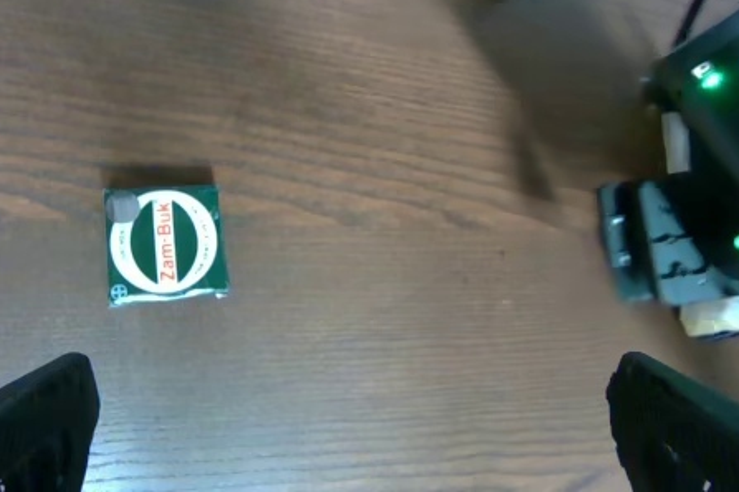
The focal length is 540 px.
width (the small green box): 0.06 metres
